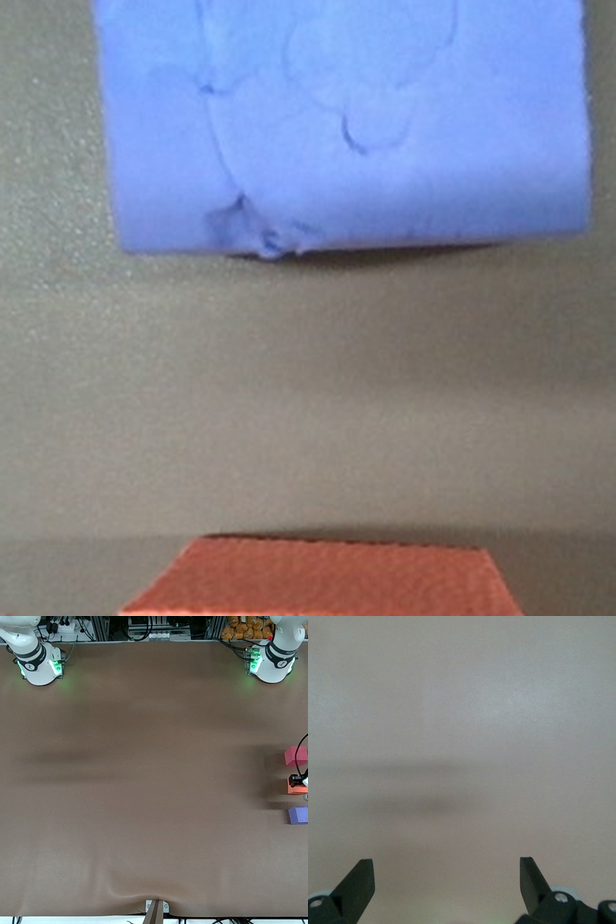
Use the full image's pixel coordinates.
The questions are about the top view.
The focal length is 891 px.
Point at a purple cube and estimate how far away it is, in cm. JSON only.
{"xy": [344, 60], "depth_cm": 10.8}
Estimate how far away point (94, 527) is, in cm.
18.3
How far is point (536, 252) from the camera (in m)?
0.170
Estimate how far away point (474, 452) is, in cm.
17.8
